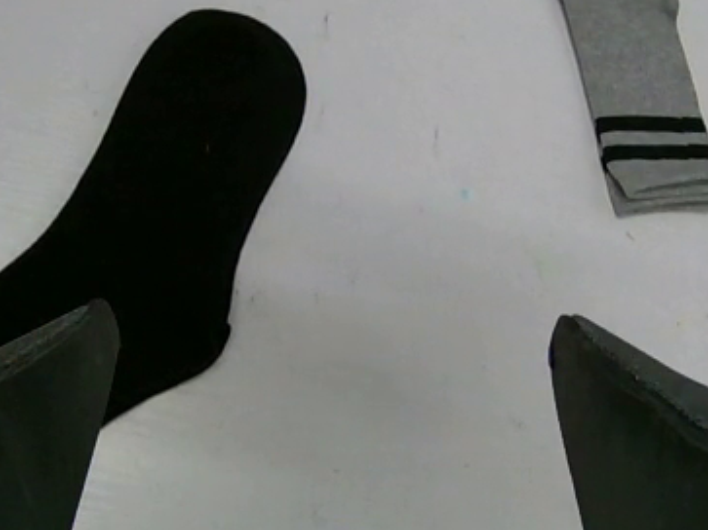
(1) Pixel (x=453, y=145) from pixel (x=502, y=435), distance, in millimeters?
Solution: The distance is about 155 millimeters.
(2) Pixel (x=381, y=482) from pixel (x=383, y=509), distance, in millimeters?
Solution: The distance is about 12 millimeters.
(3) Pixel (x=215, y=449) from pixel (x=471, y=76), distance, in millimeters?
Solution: The distance is about 244 millimeters.
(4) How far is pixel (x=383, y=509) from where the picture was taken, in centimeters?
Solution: I'd estimate 35.4 centimeters.
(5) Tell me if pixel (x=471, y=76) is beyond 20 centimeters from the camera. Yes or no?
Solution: Yes.
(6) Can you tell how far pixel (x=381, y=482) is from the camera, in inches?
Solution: Maybe 14.1 inches.
